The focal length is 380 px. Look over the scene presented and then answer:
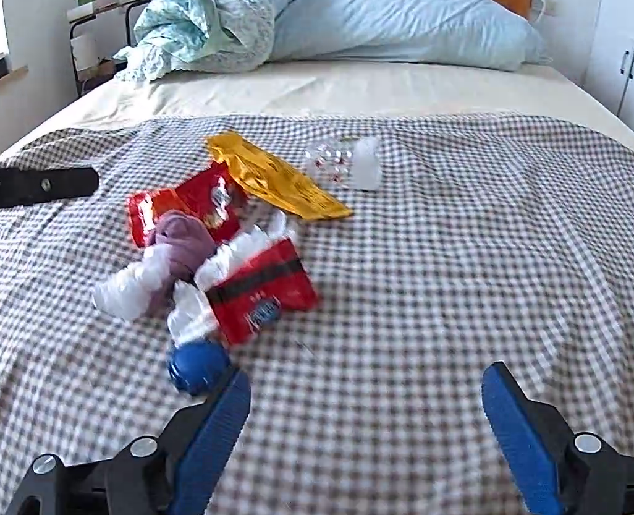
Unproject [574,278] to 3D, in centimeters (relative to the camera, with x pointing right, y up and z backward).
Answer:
(28.2, -2.2, -35.0)

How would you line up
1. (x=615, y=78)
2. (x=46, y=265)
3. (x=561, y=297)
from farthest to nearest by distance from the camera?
(x=615, y=78)
(x=46, y=265)
(x=561, y=297)

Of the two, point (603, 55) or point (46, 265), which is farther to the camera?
point (603, 55)

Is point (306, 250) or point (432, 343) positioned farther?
point (306, 250)

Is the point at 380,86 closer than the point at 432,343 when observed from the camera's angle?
No

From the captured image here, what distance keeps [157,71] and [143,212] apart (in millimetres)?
815

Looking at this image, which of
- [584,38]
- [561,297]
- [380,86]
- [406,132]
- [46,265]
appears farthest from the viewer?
[584,38]

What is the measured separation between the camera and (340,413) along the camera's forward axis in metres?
0.268

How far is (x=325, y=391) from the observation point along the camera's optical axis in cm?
28.6

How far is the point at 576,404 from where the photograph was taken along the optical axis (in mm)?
247

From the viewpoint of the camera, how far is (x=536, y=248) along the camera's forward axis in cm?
39.3

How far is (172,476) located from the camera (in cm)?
6.9

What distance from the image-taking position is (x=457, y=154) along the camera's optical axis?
0.576 metres

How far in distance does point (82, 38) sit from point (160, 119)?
4.413 ft

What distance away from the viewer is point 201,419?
0.290ft

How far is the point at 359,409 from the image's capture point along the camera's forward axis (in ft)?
0.886

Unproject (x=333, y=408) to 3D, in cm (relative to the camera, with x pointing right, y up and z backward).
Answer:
(1.0, -11.4, -27.2)

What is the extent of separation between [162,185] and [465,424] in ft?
1.643

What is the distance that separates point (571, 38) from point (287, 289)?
2122 mm

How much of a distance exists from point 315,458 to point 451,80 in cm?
101.4

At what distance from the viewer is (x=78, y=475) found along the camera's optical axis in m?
0.069

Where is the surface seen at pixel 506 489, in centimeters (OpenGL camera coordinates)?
(12.4, -16.0, -20.1)

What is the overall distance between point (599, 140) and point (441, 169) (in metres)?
0.356
